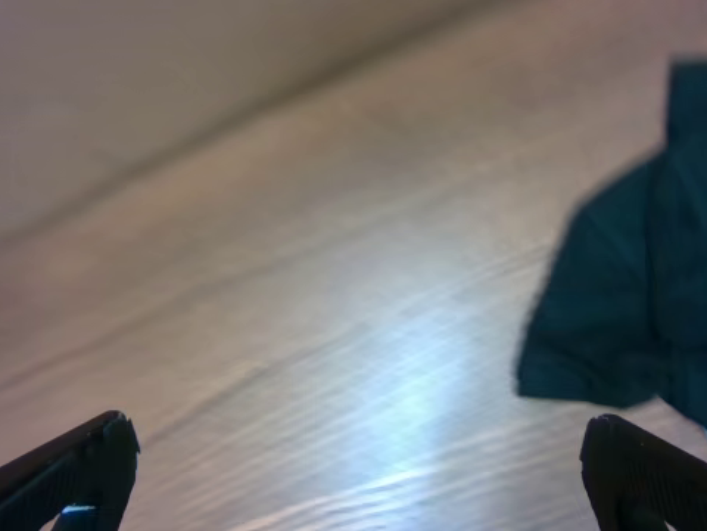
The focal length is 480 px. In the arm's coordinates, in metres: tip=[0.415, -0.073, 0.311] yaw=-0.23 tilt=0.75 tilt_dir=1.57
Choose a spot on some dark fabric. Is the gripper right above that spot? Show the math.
Dark fabric: pixel (684, 316)
Going straight down, the gripper lands at: (438, 417)
Error right in the picture ≈ 0.187 m
Error up in the picture ≈ 0.074 m
Picture right, in the arm's axes = (cos(yaw), sin(yaw)) = (cos(-0.23), sin(-0.23)) = (0.974, -0.228)
Picture up, in the arm's axes = (-sin(yaw), cos(yaw)) = (0.228, 0.974)
Move = error right × picture right + error up × picture up = 0.187 × (0.974, -0.228) + 0.074 × (0.228, 0.974) = (0.199, 0.029) m
Target = tip + move = (0.415, -0.073) + (0.199, 0.029) = (0.614, -0.044) m
Distance to move = √(0.199² + 0.029²) = 0.201 m
Lined up (within 0.02 m)? 0.201 ≥ 0.02, so no
